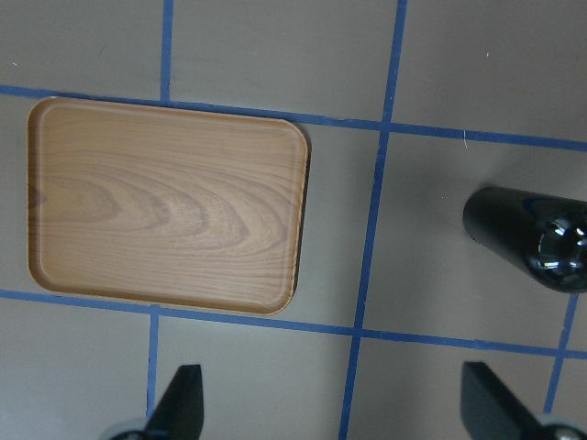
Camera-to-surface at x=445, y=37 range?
445 millimetres.

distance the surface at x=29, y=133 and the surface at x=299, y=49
312 millimetres.

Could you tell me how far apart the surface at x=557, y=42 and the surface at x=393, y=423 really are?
472 millimetres.

